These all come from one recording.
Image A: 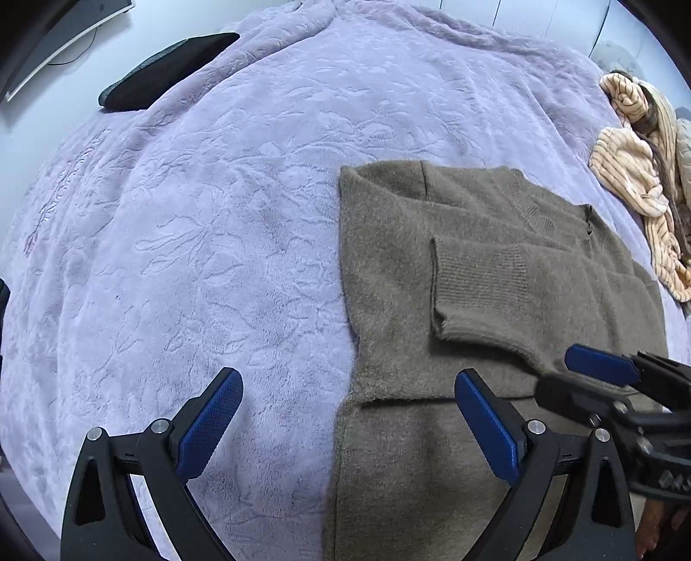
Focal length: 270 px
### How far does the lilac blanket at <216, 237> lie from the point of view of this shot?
179 mm

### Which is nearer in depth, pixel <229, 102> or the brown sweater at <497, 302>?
the brown sweater at <497, 302>

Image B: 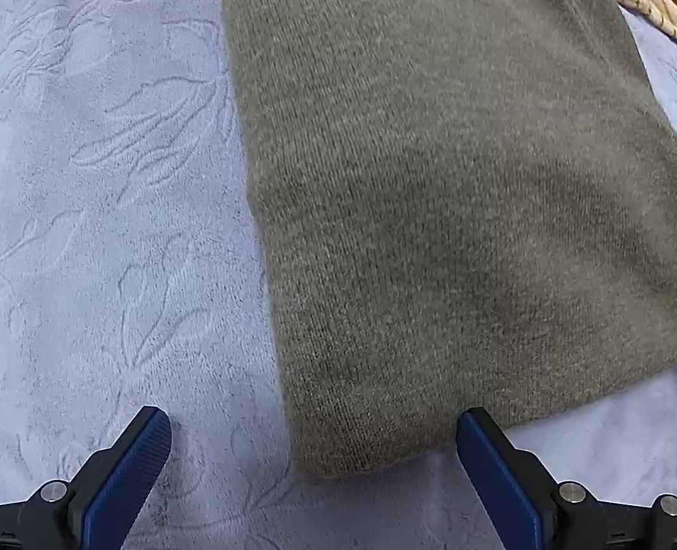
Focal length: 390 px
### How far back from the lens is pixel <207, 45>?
141 mm

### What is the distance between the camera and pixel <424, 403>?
117 mm

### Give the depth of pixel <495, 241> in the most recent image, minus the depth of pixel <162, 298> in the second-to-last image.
-47 mm

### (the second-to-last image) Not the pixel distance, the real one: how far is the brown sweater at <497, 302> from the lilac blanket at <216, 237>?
210 mm

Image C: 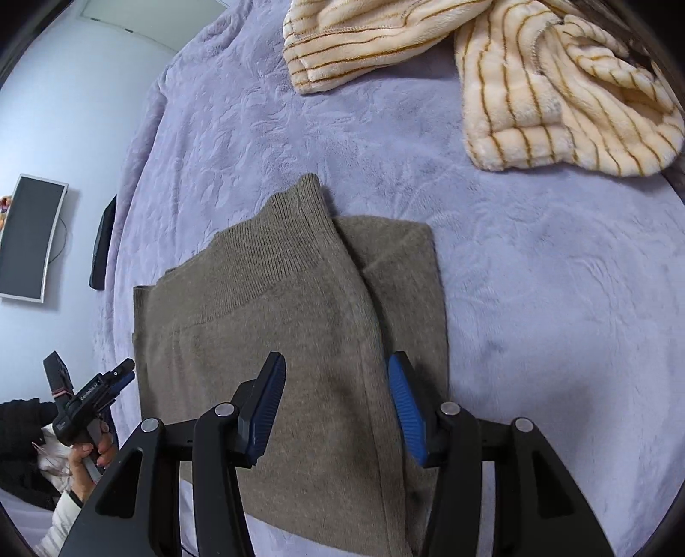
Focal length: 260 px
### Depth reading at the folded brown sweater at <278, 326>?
193 mm

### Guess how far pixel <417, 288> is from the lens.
139 mm

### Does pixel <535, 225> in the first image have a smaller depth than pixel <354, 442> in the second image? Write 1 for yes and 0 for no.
0

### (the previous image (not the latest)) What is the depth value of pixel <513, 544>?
65 mm

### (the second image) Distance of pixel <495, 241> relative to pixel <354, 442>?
76 mm

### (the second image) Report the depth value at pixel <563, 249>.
122 mm

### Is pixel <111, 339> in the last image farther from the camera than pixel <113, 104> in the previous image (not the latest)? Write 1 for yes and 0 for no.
1

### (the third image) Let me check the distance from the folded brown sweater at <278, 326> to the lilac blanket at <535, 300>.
170 mm

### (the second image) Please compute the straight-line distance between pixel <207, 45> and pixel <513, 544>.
200 mm

